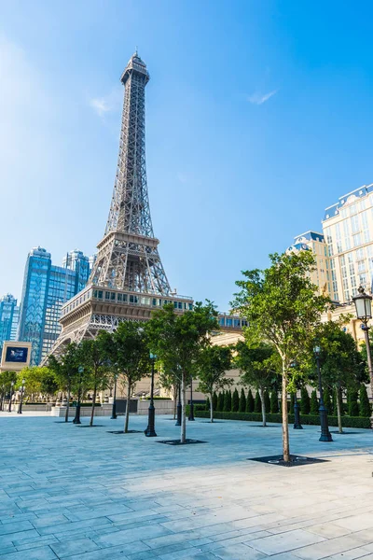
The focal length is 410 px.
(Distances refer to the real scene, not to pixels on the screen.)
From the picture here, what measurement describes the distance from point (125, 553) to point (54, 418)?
3864 cm

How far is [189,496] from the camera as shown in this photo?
8898 millimetres

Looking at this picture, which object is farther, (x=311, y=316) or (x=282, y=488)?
(x=311, y=316)

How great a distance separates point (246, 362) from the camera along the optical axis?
31062 millimetres

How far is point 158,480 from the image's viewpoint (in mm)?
10672

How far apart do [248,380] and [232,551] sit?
27.3 meters

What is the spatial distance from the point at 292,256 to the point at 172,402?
40609mm

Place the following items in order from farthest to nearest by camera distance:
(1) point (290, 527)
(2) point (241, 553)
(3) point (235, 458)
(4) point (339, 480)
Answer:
(3) point (235, 458)
(4) point (339, 480)
(1) point (290, 527)
(2) point (241, 553)

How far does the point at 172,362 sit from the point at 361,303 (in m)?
10.4

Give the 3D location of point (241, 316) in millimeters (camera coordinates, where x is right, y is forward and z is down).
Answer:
(2112, 15438, 1402)

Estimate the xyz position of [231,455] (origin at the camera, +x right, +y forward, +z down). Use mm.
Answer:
(1680, 15062, 6529)

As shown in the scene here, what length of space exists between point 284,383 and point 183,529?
7903 millimetres

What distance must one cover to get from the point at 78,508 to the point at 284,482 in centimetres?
526

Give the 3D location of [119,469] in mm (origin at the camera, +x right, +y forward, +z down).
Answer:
(-2004, 12188, 5703)

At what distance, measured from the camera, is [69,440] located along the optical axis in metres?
20.7

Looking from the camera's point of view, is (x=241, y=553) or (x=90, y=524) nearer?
(x=241, y=553)

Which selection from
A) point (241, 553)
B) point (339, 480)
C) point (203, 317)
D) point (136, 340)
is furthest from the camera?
point (136, 340)

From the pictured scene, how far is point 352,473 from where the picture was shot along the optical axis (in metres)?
11.7

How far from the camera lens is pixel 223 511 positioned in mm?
7742

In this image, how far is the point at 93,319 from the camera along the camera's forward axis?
248 feet

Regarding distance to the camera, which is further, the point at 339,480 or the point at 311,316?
the point at 311,316

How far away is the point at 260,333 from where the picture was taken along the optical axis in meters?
14.8

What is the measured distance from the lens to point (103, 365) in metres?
30.9
